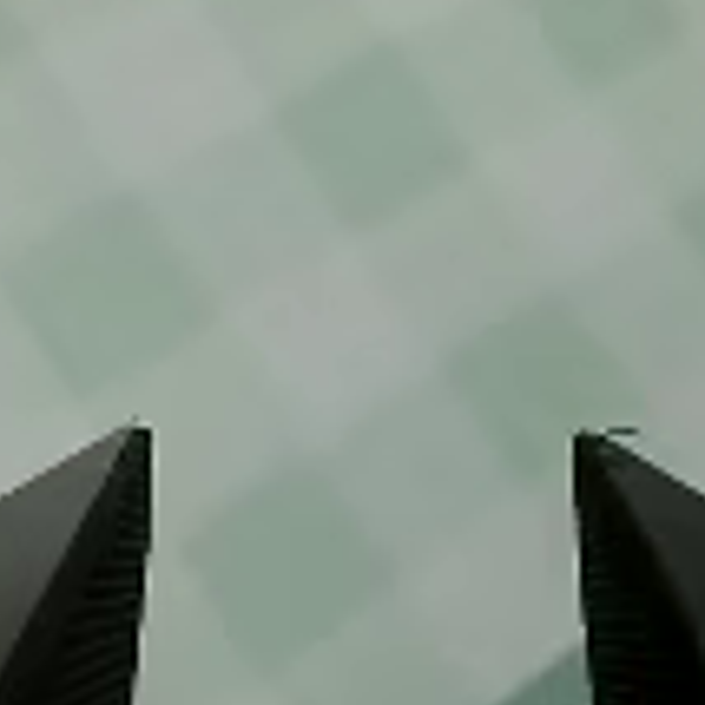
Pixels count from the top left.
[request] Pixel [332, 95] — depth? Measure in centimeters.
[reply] 39.1 cm, roughly.
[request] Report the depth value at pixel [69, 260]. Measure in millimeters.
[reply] It's roughly 364 mm from the lens.
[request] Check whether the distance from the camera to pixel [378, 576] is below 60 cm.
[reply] Yep
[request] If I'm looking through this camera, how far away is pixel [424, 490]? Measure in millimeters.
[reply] Estimated at 381 mm.
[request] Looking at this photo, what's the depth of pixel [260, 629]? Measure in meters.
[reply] 0.365 m, roughly.
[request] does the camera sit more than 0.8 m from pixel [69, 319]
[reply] Nope
